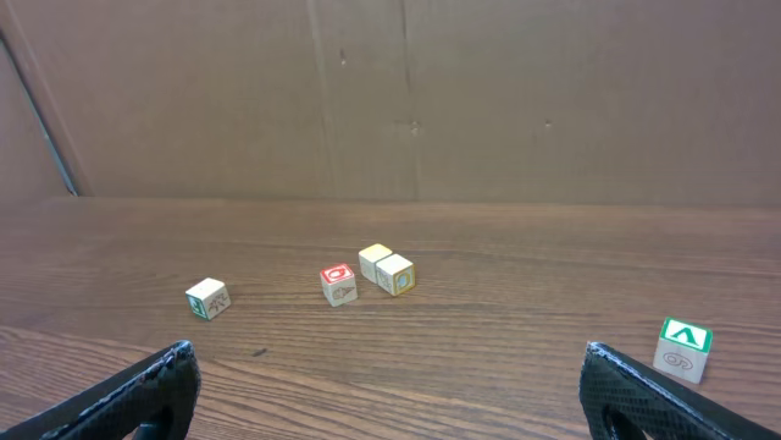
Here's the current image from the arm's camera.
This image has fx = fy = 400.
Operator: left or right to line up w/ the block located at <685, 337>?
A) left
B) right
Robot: B
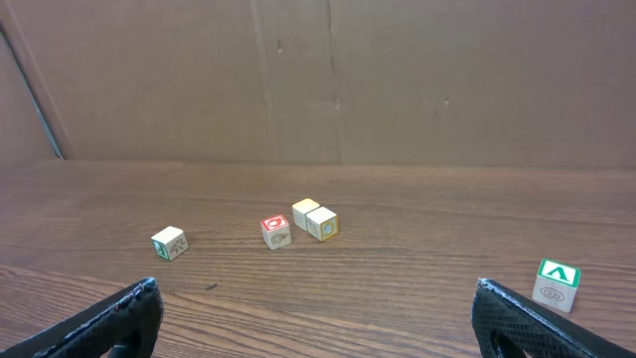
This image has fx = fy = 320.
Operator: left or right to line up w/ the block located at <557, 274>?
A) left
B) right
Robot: B
